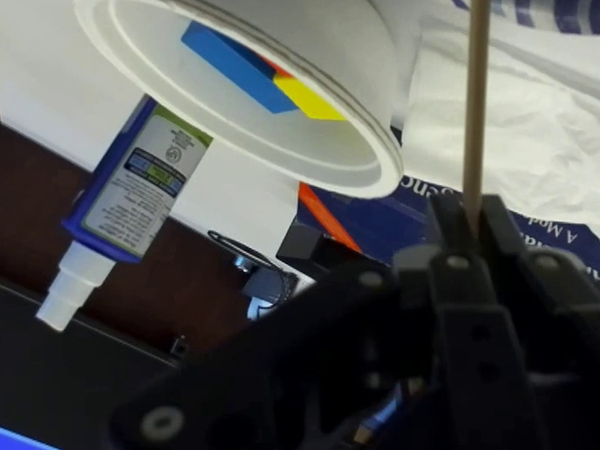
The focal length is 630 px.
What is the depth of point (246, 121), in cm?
34.0
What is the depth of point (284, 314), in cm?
11.0
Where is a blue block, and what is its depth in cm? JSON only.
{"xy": [240, 74], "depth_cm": 30.3}
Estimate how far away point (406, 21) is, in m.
0.265
